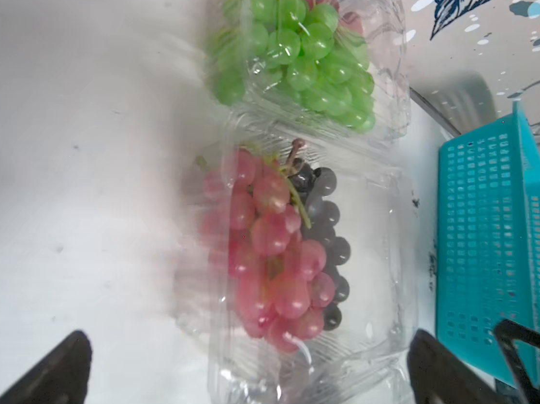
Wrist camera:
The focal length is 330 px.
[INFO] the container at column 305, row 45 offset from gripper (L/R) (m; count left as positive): -0.032
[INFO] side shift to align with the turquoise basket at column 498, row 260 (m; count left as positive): -0.303
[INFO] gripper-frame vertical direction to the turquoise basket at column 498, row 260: down
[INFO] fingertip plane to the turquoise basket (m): 0.236
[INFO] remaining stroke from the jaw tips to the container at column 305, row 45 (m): 0.124
